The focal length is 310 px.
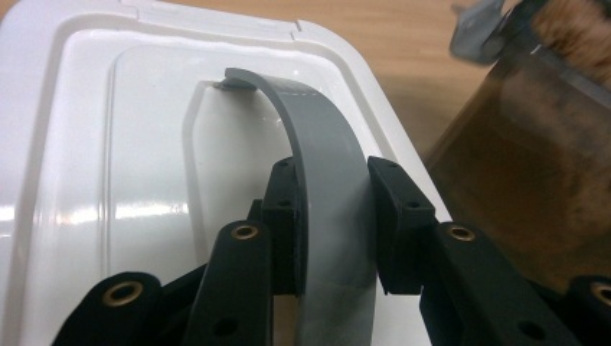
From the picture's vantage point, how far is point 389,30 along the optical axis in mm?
377

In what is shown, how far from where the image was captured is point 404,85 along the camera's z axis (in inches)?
12.60

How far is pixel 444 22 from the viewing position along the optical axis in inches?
16.88

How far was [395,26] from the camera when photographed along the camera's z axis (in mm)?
387

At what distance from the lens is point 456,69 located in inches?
14.28

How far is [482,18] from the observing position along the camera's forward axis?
6.83 inches

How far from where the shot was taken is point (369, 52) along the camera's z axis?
339 millimetres

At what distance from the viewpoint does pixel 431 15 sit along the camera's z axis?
0.432m
